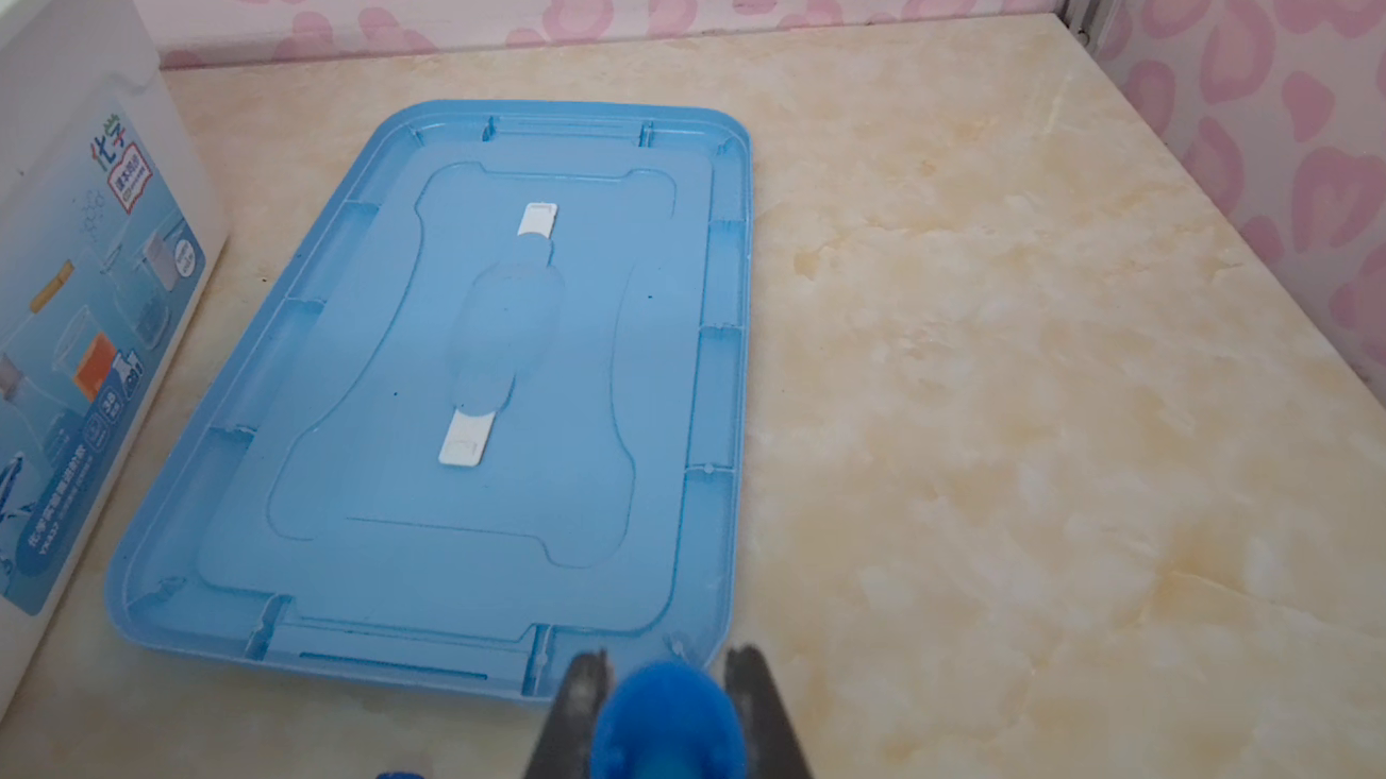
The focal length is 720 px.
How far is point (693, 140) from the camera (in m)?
0.462
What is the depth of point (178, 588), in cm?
28.4
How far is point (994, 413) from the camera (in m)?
0.325
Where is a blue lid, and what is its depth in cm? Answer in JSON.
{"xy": [443, 502], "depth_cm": 30.2}
